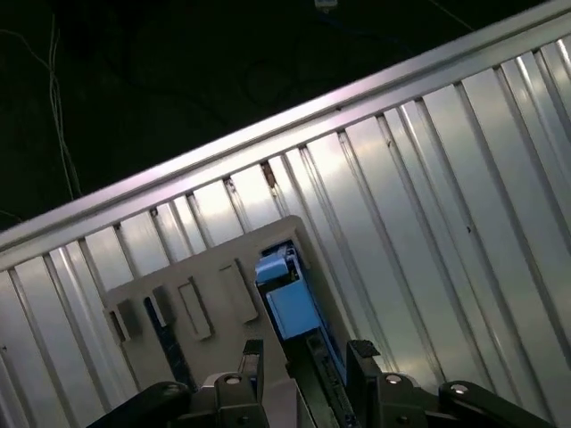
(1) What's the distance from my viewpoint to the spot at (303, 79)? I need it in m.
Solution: 1.163 m
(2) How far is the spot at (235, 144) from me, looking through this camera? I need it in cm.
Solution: 34.5 cm
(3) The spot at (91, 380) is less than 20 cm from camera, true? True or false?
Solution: false
